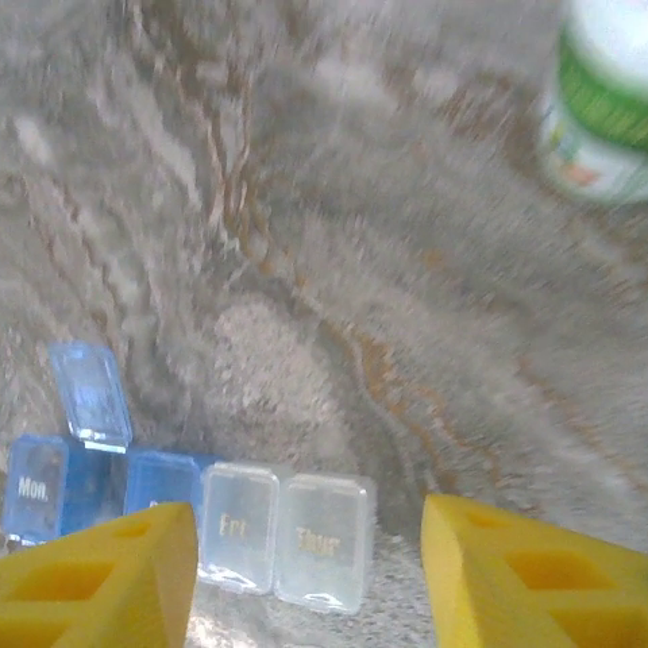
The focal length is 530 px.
The bottle @ x=639, y=95 is the target. How far do I shift sideways and vertically to align? Slide 0.068 m right and 0.069 m up.
Give me the range from the camera to the blue box @ x=87, y=367. Somewhere near 0.191 m.
Does the end effector need a leftward or rightward shift to align with the blue box @ x=87, y=367? Pretty sure it's left.
How much reach is still needed along the approach axis to get level with the bottle @ x=639, y=95? Approx. 0.048 m.
